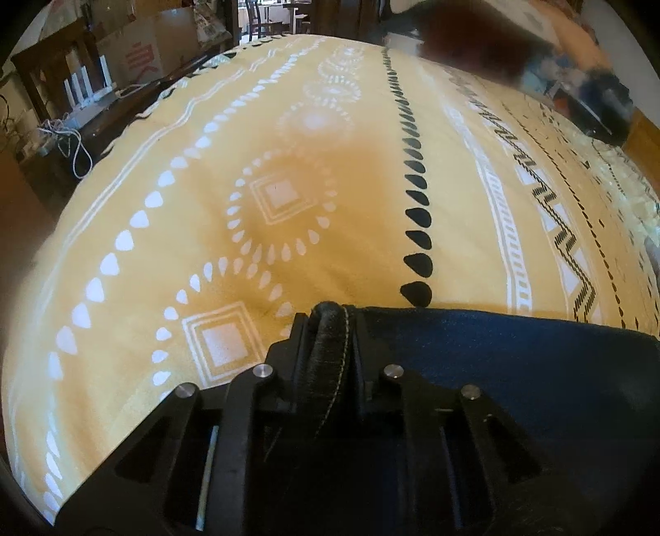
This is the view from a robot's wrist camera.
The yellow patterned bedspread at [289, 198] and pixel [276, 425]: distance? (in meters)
Approx. 0.150 meters
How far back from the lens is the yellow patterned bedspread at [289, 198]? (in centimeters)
Approx. 17.9 centimeters
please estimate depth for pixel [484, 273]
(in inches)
Approx. 6.5 inches
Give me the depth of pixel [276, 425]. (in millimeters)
Approx. 65 millimeters
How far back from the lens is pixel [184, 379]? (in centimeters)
Approx. 10.8 centimeters
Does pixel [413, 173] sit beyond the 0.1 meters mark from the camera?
Yes
